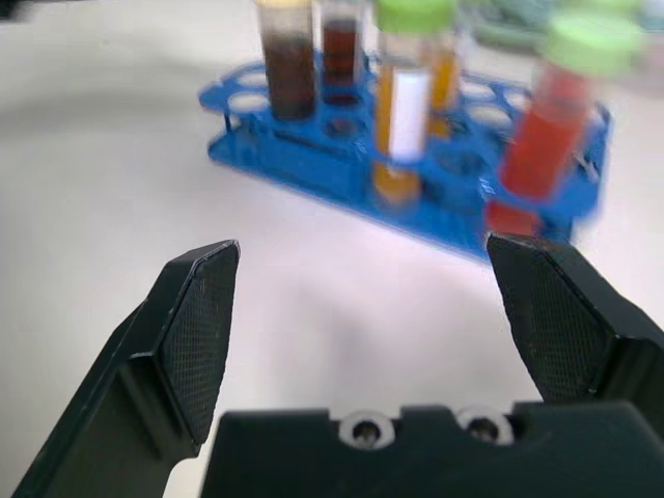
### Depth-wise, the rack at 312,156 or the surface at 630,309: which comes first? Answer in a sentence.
The nearer one is the surface at 630,309.

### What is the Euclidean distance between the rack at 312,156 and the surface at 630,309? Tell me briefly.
Somewhere around 0.200 meters.

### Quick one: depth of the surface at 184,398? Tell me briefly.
0.067 meters, roughly.

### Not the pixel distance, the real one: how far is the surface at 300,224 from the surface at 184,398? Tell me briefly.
Somewhere around 0.179 meters.

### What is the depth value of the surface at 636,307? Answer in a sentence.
I'd estimate 0.065 meters.

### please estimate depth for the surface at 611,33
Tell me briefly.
0.144 meters from the camera.

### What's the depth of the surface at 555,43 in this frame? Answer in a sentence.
It's 0.150 meters away.

